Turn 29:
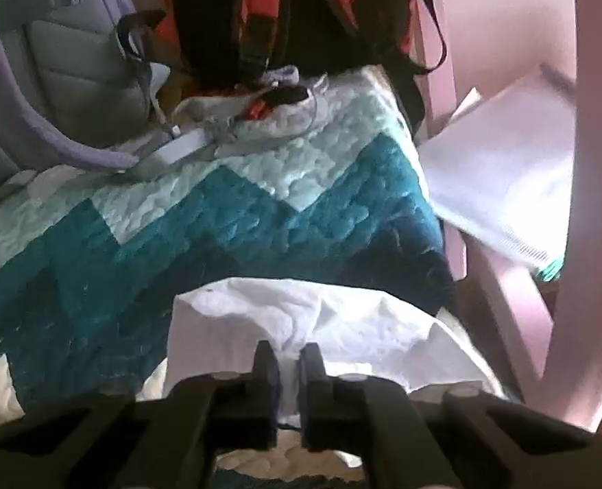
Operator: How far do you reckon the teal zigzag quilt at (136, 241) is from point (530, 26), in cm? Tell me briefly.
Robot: Taking depth into account, the teal zigzag quilt at (136, 241) and point (530, 26) are 55 cm apart.
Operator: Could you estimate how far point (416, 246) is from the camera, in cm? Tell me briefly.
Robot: Measured from the camera, point (416, 246) is 30 cm away.
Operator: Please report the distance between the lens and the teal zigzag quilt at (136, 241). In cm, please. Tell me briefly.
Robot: The teal zigzag quilt at (136, 241) is at a depth of 38 cm.
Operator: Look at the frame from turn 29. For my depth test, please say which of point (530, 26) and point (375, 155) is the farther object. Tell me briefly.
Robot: Measured from the camera, the farther of point (530, 26) and point (375, 155) is point (530, 26).
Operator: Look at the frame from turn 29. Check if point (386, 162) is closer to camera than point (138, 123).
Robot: Yes.
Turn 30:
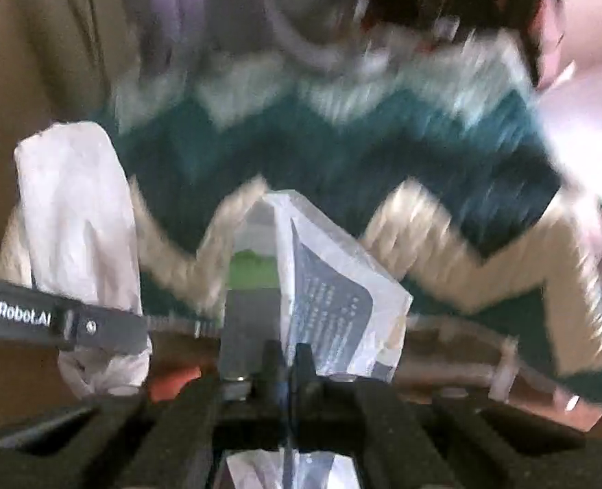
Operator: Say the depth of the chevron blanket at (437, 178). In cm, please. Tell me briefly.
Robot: The chevron blanket at (437, 178) appears at a camera distance of 46 cm.
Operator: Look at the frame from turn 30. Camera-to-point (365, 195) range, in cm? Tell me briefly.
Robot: The estimated depth of point (365, 195) from the camera is 46 cm.
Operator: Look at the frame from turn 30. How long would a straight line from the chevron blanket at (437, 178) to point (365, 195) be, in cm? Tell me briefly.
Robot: A string stretched from the chevron blanket at (437, 178) to point (365, 195) would measure 7 cm.
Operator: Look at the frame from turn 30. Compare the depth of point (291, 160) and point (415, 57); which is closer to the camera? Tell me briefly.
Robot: Between point (291, 160) and point (415, 57), the one that comes first in depth is point (291, 160).
